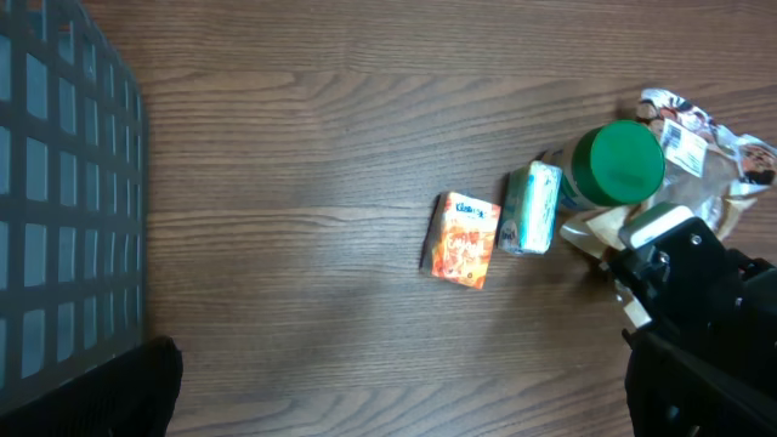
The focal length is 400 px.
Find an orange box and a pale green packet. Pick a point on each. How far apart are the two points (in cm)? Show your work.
Orange box: at (463, 231), depth ~ 33.6 cm
Pale green packet: at (527, 219), depth ~ 32.4 cm
Difference in the image plane ~ 5.2 cm
Depth difference = 33.6 - 32.4 = 1.2 cm
Distance = sqrt(difference in the image plane**2 + depth difference**2) = sqrt(5.2**2 + 1.2**2) = 5.3 cm
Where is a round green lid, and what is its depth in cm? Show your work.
Location: (619, 153)
Edge pixels: (576, 180), (660, 150)
Apparent size = sqrt((660 - 576)**2 + (180 - 150)**2) = 89 px
True size ~ 7.0 cm
Distance = focal length * true size / apparent size = 400 * 7.0 / 89 = 31.5 cm
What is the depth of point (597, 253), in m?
0.359
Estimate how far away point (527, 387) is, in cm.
36.5
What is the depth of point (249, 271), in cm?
33.5
